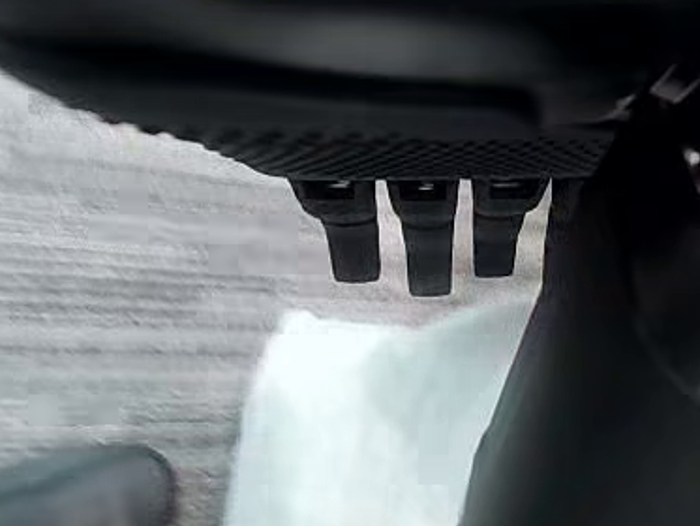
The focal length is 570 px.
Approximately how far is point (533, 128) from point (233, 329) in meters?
0.474

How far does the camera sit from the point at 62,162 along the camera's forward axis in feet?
1.793

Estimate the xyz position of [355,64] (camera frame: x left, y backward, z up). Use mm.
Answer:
(-1, -61, 21)

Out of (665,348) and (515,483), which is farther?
(515,483)

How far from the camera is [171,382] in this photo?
1.639 feet

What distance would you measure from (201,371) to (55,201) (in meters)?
0.187

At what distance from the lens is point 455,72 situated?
0.060 meters

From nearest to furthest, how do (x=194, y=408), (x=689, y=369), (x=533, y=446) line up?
(x=689, y=369)
(x=533, y=446)
(x=194, y=408)

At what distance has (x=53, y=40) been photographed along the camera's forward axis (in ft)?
0.217

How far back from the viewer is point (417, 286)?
20.0 centimetres

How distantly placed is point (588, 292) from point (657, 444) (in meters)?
0.019

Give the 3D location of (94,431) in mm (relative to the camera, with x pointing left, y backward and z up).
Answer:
(182, -478, -123)

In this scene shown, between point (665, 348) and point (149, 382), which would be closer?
point (665, 348)

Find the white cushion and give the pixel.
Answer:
(336, 496)

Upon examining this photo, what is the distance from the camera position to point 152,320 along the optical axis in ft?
1.687

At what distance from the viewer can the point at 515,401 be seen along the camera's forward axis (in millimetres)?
87

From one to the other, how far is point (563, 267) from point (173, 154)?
53.1 centimetres

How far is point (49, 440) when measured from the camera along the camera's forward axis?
0.472 metres
